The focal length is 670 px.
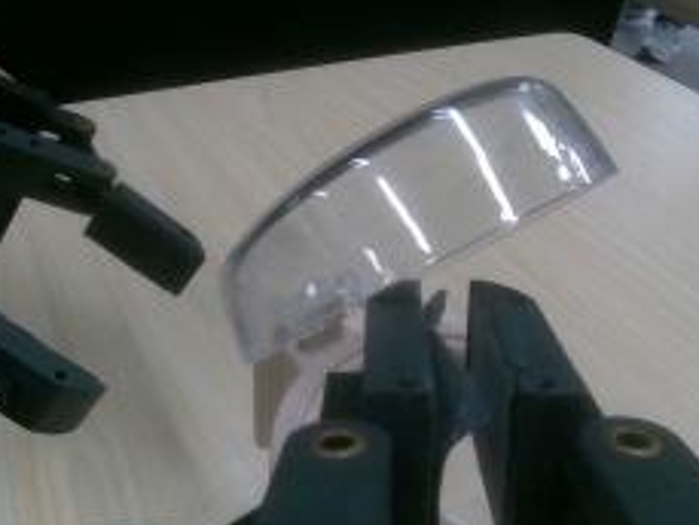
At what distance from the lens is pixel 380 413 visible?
0.242 feet

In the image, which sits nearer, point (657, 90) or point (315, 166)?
point (315, 166)

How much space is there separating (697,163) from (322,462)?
47.4 centimetres

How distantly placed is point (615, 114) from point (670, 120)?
0.04 metres

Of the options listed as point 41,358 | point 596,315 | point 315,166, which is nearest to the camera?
point 41,358

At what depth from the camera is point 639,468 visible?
62 millimetres

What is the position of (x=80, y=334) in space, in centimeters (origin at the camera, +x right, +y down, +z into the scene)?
(-11.6, 3.1, 29.4)

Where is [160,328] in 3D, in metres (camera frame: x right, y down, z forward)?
(-0.084, 0.029, 0.300)

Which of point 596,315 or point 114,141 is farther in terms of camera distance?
point 114,141

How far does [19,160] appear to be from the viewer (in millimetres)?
216

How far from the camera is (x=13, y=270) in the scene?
0.33 metres

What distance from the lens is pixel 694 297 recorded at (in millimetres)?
339

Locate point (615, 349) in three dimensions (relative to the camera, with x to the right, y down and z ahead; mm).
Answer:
(126, 41, 305)

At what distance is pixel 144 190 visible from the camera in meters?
0.39

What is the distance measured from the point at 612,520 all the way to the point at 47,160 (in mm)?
209

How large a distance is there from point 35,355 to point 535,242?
0.906ft

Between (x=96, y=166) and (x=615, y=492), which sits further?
(x=96, y=166)

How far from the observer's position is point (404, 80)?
1.759 ft

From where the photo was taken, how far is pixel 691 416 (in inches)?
10.78

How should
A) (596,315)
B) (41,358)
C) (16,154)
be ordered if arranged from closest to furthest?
(41,358)
(16,154)
(596,315)

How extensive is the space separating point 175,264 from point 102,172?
0.127 feet

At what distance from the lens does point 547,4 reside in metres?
1.29

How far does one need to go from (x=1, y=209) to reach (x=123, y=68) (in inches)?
30.49
